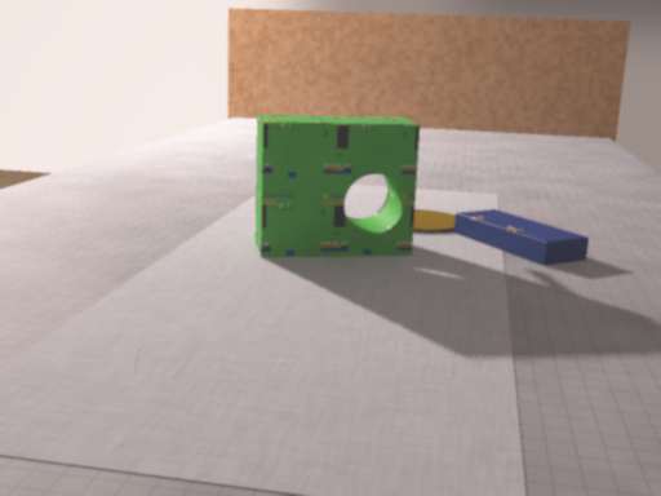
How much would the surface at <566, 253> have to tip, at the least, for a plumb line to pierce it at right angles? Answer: ~90°.
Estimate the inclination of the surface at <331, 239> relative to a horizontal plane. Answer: ~90°.
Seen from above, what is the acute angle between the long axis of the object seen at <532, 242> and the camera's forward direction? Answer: ~30°.
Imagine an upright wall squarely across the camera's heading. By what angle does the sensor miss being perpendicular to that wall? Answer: ~75°.
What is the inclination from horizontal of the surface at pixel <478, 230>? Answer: ~90°.
